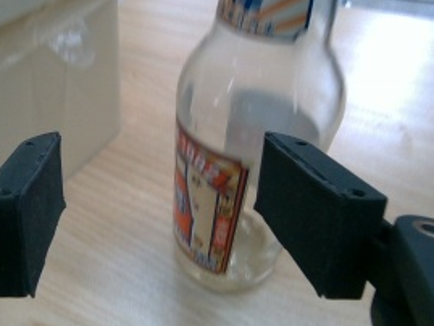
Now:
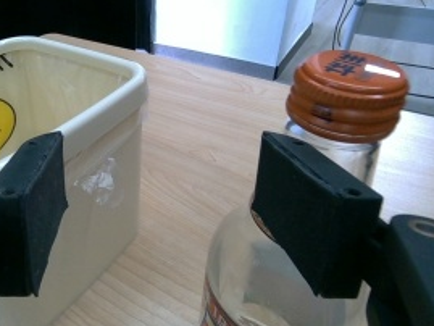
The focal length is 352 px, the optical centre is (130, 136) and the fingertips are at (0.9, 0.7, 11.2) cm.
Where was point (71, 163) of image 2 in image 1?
[35, 18]
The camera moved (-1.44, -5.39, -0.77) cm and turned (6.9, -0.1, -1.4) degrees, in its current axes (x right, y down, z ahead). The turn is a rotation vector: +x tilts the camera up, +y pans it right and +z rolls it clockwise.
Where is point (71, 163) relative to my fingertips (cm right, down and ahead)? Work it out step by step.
Same point in image 1: (35, 18)
Lens distortion: small
Without the rotation = (35, 18) rotated by (-6.9, 0.1, 1.4) degrees = (41, 61)
Parallax in y = 61 - 163 = -102 px
Pixels from centre = 61 - 136 = -75 px
Depth = (focal length * move down - pixels from centre * move ahead) / parallax = (352 * (-5.39) - (-75) * (-0.77)) / (-102) = (-1897.28 - 57.75) / (-102) = -1955.03 / (-102) = 19.2 cm
Right of the camera = (x - centre x) * depth / focal length = (71 - 130) * 19.2 / 352 = -3.2 cm
Down from the camera = (y - centre y) * depth / focal length = (163 - 136) * 19.2 / 352 = 1.5 cm
Offset = (right, down, depth) - fingertips = (-3.2, 1.5, 19.2) - (0.9, 0.7, 11.2) = (-4.1, 0.8, 8.0) cm
Would the fingertips close on that exact spot? no
